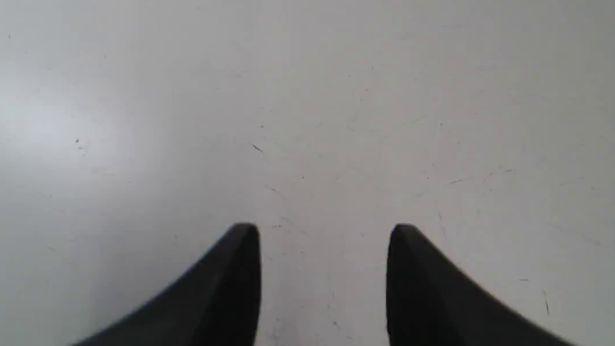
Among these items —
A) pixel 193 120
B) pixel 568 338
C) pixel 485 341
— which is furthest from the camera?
pixel 193 120

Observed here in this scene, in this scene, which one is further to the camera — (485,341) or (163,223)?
(163,223)

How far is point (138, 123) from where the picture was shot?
1.154ft

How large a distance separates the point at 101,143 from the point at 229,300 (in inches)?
11.44

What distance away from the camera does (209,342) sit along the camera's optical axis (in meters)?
0.07

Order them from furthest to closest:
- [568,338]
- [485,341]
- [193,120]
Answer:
[193,120], [568,338], [485,341]

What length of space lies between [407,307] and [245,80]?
0.921 ft

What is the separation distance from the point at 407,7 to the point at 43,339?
31.6 centimetres

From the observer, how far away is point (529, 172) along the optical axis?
31.7cm

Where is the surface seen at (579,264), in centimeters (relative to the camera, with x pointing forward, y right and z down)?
(29.5, 15.6, 5.2)

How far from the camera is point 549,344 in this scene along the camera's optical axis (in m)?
0.07

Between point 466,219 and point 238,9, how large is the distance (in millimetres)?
222

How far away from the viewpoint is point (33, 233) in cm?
32.9

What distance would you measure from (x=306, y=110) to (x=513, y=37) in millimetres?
153

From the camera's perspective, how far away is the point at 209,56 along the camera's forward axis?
1.204ft

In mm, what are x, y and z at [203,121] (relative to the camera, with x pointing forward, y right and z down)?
(348, -70, -35)

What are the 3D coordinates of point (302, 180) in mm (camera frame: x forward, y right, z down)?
(327, -3, 5)

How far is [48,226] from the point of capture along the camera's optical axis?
329mm

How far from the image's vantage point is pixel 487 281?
29.6 cm

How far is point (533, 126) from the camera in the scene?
32.7cm

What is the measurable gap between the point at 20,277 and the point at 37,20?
19.4 cm

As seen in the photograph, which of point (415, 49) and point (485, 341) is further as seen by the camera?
point (415, 49)
